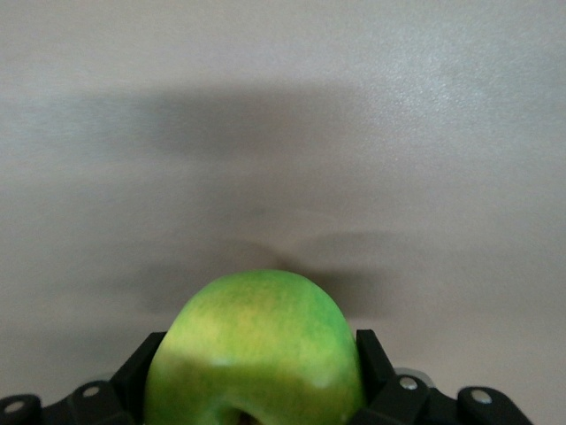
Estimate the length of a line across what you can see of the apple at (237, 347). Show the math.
Real size ≈ 7.1 cm
Endpoints: (158, 347), (355, 347)
Size in pixels = 355 − 158 = 197 px
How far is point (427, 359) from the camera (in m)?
0.189
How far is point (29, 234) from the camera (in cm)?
19.1
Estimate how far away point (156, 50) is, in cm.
15.7
